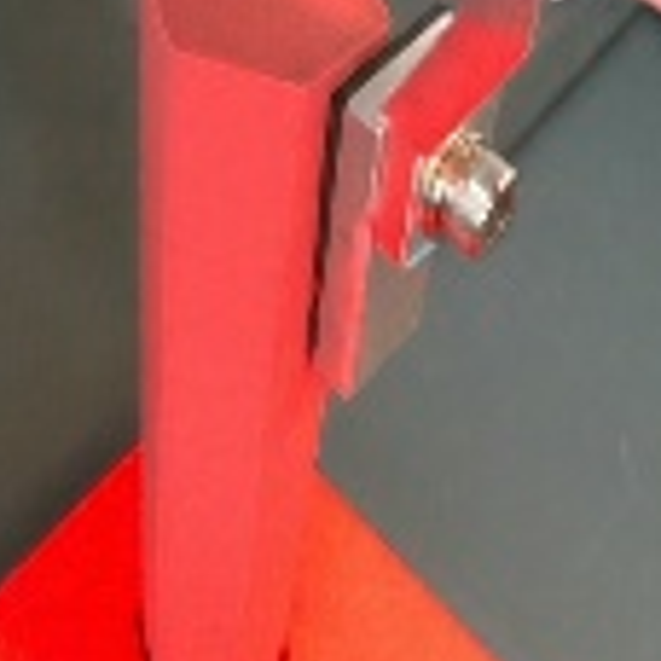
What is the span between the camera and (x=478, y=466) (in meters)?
0.303

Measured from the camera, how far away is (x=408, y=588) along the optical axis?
220 mm

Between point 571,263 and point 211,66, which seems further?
point 571,263

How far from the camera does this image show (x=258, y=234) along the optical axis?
0.438 ft

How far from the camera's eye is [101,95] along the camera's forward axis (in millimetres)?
248

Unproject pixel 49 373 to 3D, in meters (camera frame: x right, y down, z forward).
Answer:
(-0.076, 0.009, 0.239)

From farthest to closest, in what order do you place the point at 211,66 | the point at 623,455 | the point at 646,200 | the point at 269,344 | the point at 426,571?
the point at 646,200 → the point at 623,455 → the point at 426,571 → the point at 269,344 → the point at 211,66

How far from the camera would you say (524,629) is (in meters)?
0.277

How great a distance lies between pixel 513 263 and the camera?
0.350 m

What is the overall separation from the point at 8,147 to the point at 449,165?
0.483 feet

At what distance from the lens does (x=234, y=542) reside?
167 mm

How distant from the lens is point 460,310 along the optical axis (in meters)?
0.334

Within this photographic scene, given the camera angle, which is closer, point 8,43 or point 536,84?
point 8,43

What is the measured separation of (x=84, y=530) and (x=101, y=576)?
1.0 cm

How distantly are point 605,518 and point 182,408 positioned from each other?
18.8cm

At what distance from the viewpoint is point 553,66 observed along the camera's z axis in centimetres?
38.3

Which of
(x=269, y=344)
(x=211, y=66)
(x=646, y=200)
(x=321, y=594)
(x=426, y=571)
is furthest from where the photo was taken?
(x=646, y=200)

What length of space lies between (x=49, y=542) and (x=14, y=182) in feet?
0.237

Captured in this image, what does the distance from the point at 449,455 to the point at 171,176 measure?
0.610ft

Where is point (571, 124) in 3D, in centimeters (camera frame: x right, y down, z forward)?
(9.7, -6.3, 39.4)

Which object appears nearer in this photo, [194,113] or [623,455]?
[194,113]

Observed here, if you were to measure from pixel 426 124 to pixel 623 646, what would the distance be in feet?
0.646

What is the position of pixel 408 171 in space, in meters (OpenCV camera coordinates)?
(0.010, -0.015, 0.121)
